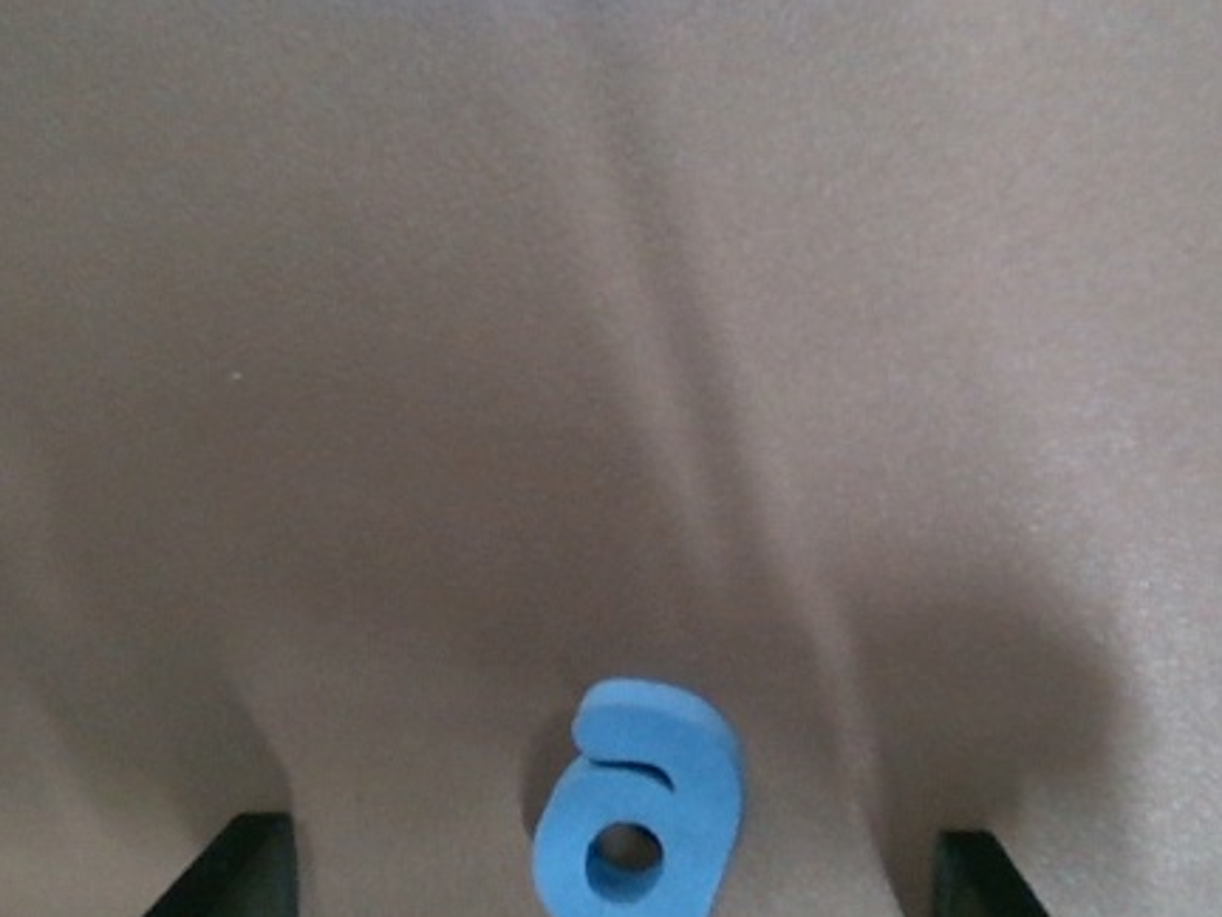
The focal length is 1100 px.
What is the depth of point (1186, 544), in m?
0.133
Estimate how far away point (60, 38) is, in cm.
13.2
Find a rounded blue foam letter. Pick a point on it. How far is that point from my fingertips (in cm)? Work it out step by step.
Where the fingertips would meet: at (618, 876), depth ≈ 16.4 cm
Rounded blue foam letter: at (657, 768), depth ≈ 13.7 cm
Forward = object depth - fingertip depth = 13.7 - 16.4 = -2.7 cm
Right of the fingertips ≈ 0.7 cm
Down from the fingertips ≈ -2.4 cm
Distance = √(forward² + right² + down²) = √((-2.7)² + 0.7² + (-2.4)²) = 3.7 cm
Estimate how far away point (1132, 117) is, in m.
0.125
